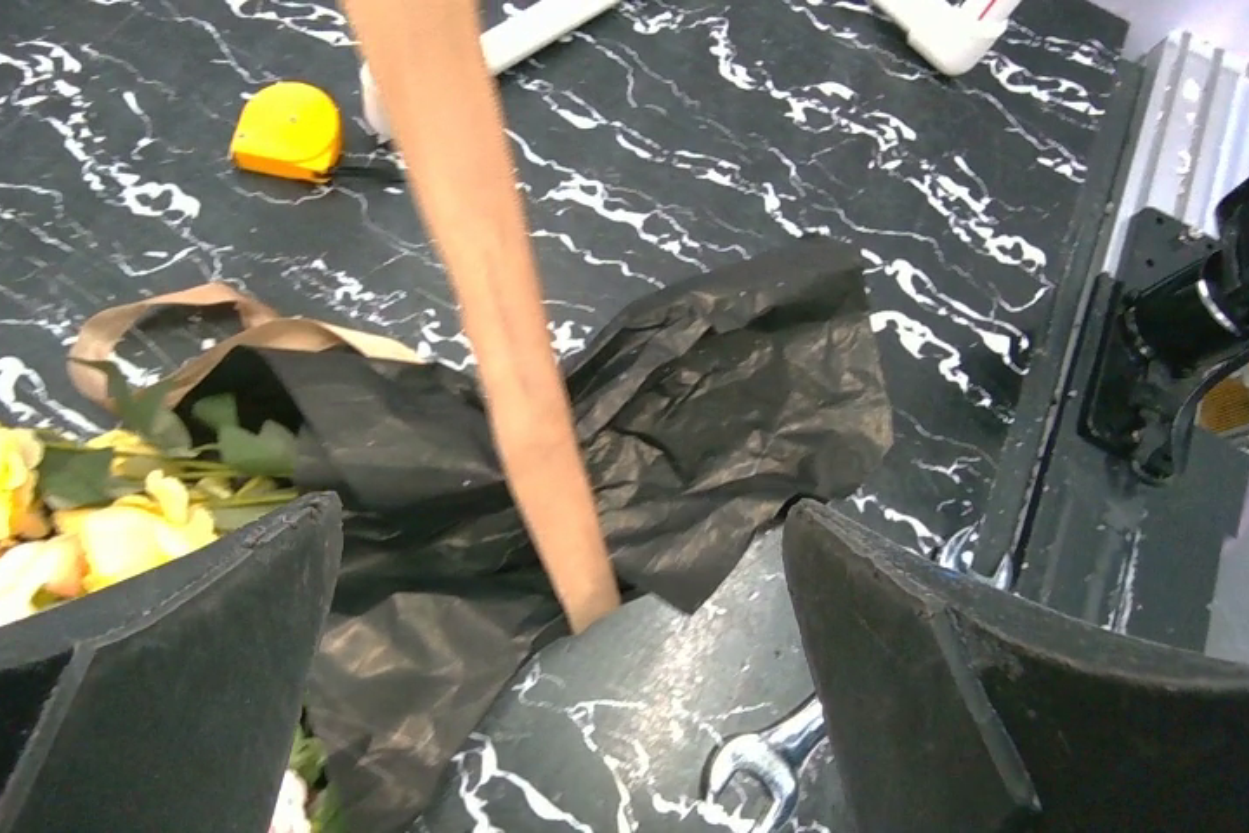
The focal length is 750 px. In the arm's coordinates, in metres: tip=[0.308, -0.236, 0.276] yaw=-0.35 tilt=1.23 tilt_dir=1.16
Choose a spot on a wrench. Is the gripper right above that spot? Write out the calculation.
Wrench: pixel (765, 754)
Spot straight below the gripper: (498, 611)
Error right in the image ≈ 0.144 m
Error up in the image ≈ -0.062 m
Image right, in the arm's axes = (cos(yaw), sin(yaw)) = (cos(-0.35), sin(-0.35)) = (0.939, -0.343)
Image up, in the arm's axes = (-sin(yaw), cos(yaw)) = (0.343, 0.939)
Move = error right × image right + error up × image up = 0.144 × (0.939, -0.343) + (-0.062) × (0.343, 0.939) = (0.114, -0.108) m
Target = tip + move = (0.308, -0.236) + (0.114, -0.108) = (0.422, -0.344) m
Distance to move = √(0.114² + (-0.108)²) = 0.157 m
Lined up (within 0.02 m)? 0.157 ≥ 0.02, so no
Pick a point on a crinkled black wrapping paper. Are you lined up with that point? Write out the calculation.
Crinkled black wrapping paper: pixel (724, 380)
Spot straight below the gripper: (498, 611)
Error right in the image ≈ 0.114 m
Error up in the image ≈ 0.120 m
Image right, in the arm's axes = (cos(yaw), sin(yaw)) = (cos(-0.35), sin(-0.35)) = (0.939, -0.343)
Image up, in the arm's axes = (-sin(yaw), cos(yaw)) = (0.343, 0.939)
Move = error right × image right + error up × image up = 0.114 × (0.939, -0.343) + 0.120 × (0.343, 0.939) = (0.148, 0.074) m
Target = tip + move = (0.308, -0.236) + (0.148, 0.074) = (0.456, -0.162) m
Distance to move = √(0.148² + 0.074²) = 0.165 m
Lined up (within 0.02 m)? 0.165 ≥ 0.02, so no
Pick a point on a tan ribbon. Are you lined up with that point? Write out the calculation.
Tan ribbon: pixel (269, 328)
Spot straight below the gripper: (498, 611)
Error right in the image ≈ -0.118 m
Error up in the image ≈ 0.139 m
Image right, in the arm's axes = (cos(yaw), sin(yaw)) = (cos(-0.35), sin(-0.35)) = (0.939, -0.343)
Image up, in the arm's axes = (-sin(yaw), cos(yaw)) = (0.343, 0.939)
Move = error right × image right + error up × image up = -0.118 × (0.939, -0.343) + 0.139 × (0.343, 0.939) = (-0.063, 0.171) m
Target = tip + move = (0.308, -0.236) + (-0.063, 0.171) = (0.245, -0.065) m
Distance to move = √((-0.063)² + 0.171²) = 0.182 m
Lined up (within 0.02 m)? 0.182 ≥ 0.02, so no
